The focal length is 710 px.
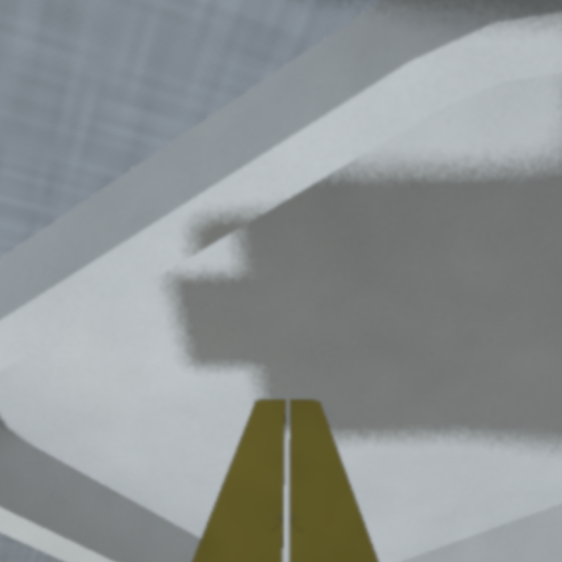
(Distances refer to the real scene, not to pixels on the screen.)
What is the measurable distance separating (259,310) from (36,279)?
42 mm

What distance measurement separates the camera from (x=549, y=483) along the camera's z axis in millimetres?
185

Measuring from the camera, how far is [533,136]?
0.11m

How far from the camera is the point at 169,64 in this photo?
101 mm

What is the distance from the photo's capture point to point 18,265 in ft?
0.39

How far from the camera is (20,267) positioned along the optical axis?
11.8 cm

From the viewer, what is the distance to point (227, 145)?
0.10m

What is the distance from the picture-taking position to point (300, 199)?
116 millimetres

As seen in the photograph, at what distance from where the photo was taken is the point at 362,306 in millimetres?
135

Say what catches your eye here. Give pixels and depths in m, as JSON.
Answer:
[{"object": "tray", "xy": [416, 302], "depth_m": 0.135}]

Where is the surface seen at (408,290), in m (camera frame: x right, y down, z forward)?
(0.024, 0.002, 0.133)

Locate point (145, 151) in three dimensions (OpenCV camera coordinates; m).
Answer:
(-0.022, -0.021, 0.112)
